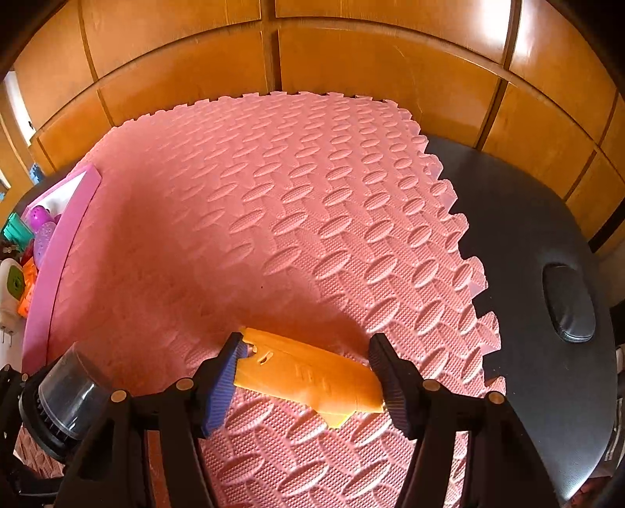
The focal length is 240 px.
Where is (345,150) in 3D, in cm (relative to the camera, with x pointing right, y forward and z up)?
(3.7, 21.2, 12.0)

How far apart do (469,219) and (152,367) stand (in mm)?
266

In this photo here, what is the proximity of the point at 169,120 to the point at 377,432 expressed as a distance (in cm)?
44.8

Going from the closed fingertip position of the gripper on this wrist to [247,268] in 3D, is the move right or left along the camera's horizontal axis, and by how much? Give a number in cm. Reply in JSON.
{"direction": "left", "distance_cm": 3.8}

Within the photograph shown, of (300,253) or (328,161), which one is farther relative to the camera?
(328,161)

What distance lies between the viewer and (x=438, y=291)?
5.49 inches

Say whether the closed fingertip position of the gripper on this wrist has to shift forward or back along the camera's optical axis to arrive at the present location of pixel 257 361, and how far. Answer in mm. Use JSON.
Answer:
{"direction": "back", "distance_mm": 31}

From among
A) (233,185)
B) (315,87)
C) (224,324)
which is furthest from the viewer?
(315,87)

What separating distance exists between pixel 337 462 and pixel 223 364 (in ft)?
0.24

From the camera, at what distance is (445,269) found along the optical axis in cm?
14.8

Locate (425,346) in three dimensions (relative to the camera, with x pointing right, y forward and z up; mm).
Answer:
(68, 122, -42)

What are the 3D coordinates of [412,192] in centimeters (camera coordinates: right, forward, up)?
(9.0, 18.5, 6.9)

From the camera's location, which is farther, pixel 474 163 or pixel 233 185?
pixel 474 163

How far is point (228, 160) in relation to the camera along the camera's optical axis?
0.676 ft

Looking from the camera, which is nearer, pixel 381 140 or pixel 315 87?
pixel 381 140

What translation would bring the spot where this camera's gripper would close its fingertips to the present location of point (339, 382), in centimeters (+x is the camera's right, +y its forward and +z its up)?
(1.2, -3.8, -0.9)

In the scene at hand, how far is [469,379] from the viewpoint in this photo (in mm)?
110

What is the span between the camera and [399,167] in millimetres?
203

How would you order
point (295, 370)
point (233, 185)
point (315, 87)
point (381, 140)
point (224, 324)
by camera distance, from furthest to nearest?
point (315, 87) > point (381, 140) > point (233, 185) > point (224, 324) > point (295, 370)

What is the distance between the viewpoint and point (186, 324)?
128 mm

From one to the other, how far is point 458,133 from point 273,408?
487 millimetres

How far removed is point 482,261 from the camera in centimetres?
15.4

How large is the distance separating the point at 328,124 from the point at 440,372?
0.875ft

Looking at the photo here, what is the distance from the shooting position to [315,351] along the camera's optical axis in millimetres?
102

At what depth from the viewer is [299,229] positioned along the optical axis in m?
0.16

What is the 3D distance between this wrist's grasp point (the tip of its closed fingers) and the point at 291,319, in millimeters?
15

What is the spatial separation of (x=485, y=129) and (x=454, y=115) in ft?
0.24
